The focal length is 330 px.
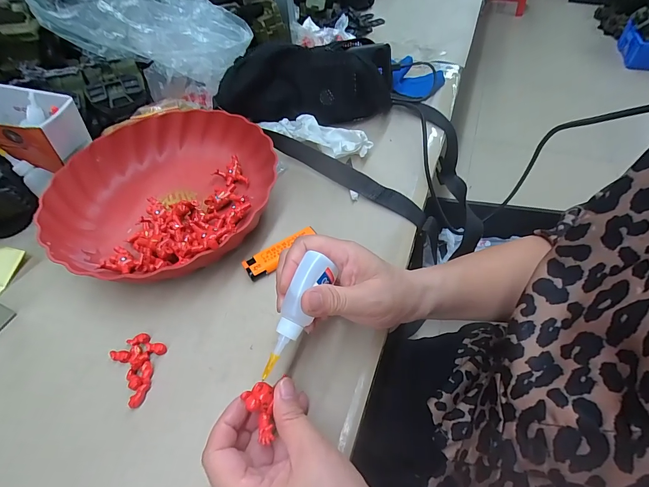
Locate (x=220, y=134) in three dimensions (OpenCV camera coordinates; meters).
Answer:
(-0.136, -0.142, 0.431)

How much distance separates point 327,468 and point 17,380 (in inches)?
10.82

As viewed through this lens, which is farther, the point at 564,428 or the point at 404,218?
the point at 404,218

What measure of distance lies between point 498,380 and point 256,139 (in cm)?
34.6

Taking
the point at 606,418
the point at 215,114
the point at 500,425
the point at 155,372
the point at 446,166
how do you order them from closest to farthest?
1. the point at 606,418
2. the point at 500,425
3. the point at 155,372
4. the point at 215,114
5. the point at 446,166

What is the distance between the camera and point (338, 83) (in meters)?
0.452

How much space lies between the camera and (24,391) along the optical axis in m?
0.273

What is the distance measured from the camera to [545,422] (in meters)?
0.190

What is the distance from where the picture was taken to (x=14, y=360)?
0.950 ft

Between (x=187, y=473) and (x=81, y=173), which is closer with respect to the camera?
(x=187, y=473)

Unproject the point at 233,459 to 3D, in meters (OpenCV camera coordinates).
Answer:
(-0.052, 0.124, 0.190)

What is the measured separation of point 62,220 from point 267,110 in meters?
0.286

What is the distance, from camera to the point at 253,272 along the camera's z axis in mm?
321

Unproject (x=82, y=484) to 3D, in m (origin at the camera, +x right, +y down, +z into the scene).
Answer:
(-0.168, 0.168, 0.231)

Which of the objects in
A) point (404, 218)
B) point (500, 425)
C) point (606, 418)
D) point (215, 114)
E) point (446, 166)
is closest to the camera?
point (606, 418)

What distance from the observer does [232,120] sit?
42.0 centimetres

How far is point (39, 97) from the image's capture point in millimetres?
387

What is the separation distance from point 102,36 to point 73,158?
14.2 centimetres

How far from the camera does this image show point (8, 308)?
31.5cm

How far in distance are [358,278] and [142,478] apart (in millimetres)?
205

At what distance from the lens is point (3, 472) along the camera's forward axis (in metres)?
0.239

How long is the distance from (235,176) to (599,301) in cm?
36.4

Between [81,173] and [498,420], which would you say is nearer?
[498,420]
